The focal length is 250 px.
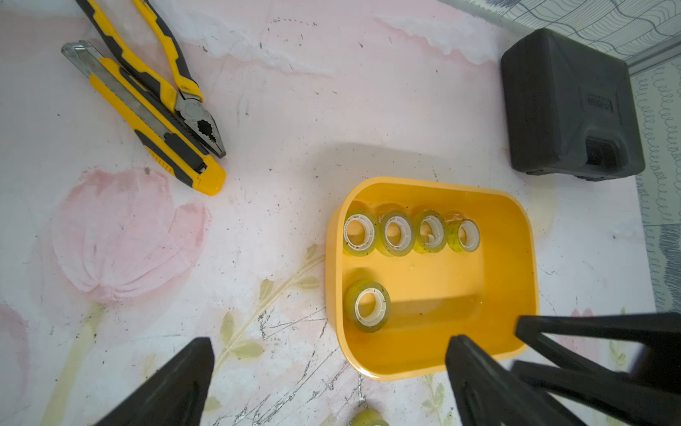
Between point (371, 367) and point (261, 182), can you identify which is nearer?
point (371, 367)

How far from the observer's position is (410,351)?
0.25m

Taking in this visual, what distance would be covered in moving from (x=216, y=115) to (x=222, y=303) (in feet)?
0.56

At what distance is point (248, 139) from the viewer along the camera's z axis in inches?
9.91

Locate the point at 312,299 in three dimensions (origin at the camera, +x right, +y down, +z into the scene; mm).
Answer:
(-30, 84, 260)

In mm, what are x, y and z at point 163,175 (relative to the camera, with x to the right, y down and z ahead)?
(-161, -32, 220)

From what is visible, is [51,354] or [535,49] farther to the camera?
[535,49]

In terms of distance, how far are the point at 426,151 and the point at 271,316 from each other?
10.58 inches

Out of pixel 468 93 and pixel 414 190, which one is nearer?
pixel 414 190

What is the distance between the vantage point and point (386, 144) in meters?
0.32

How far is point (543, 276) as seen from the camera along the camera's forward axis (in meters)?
0.40

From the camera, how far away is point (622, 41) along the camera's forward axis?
0.54 meters

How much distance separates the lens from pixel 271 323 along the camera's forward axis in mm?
242

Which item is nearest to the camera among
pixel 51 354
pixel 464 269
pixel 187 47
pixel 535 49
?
pixel 51 354

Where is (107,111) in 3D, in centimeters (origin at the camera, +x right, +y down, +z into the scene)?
(-20.4, -8.3, 20.8)

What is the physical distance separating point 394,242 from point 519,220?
0.15 m

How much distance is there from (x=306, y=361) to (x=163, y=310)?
0.14 metres

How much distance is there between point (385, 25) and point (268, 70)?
180 mm

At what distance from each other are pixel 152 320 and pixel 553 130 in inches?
19.94

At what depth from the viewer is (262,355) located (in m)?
0.24

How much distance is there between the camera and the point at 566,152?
348 millimetres

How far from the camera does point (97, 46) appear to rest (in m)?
0.21

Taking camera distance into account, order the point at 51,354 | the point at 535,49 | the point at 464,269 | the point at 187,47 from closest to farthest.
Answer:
the point at 51,354
the point at 187,47
the point at 464,269
the point at 535,49
